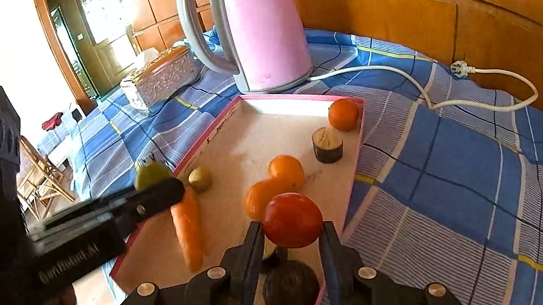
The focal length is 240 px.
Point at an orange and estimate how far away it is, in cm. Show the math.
Position in the image: (344, 112)
Opposite edges: (328, 111), (358, 117)
Size in pixels = sqrt((358 - 328)**2 + (117 - 111)**2) = 31 px
Physical size ~ 3.5 cm
Depth = focal length * physical size / size in pixels = 240 * 3.5 / 31 = 27.1 cm
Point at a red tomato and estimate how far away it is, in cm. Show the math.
Position in the image: (292, 221)
Opposite edges: (262, 220), (322, 220)
Size in pixels = 322 - 262 = 60 px
Physical size ~ 2.9 cm
Depth = focal length * physical size / size in pixels = 240 * 2.9 / 60 = 11.6 cm
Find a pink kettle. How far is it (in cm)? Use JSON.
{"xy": [260, 32], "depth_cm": 30.6}
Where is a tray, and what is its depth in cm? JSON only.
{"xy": [256, 129], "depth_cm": 31.5}
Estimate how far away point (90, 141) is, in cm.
45.8
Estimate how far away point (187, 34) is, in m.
0.27
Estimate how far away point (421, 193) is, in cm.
21.0
